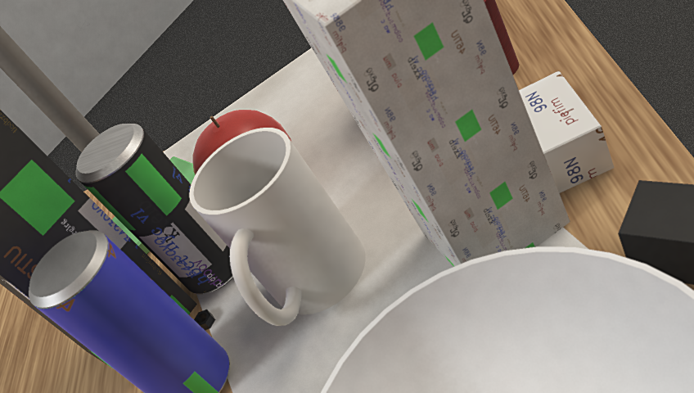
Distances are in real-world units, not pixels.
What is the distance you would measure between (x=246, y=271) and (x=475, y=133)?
149mm

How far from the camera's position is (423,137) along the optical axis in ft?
1.183

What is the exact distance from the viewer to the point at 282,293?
18.57 inches

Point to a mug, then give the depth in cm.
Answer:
(277,226), 43.0 cm

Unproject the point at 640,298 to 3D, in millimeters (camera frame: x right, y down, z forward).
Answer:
(135, 47, 335)

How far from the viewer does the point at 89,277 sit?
38.9 centimetres

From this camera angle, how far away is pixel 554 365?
368mm

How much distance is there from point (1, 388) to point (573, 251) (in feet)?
1.537

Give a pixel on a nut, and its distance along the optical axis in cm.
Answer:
[205, 319], 52.7 cm

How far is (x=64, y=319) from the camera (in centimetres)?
39.7

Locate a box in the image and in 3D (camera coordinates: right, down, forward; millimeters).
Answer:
(566, 132), at (131, -38, 436)

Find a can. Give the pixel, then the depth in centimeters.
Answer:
[155,205], 48.2 centimeters

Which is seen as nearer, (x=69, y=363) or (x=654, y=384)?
(x=654, y=384)

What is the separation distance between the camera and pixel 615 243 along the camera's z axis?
1.358 ft

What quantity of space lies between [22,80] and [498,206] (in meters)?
0.360

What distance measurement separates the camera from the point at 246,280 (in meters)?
0.412

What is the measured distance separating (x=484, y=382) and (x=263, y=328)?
0.173 meters

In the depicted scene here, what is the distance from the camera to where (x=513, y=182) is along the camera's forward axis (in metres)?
0.401

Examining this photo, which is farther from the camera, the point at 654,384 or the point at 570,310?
the point at 570,310

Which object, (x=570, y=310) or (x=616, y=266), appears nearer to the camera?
(x=616, y=266)

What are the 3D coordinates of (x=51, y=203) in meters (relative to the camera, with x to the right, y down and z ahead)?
(-0.182, 0.004, 0.449)
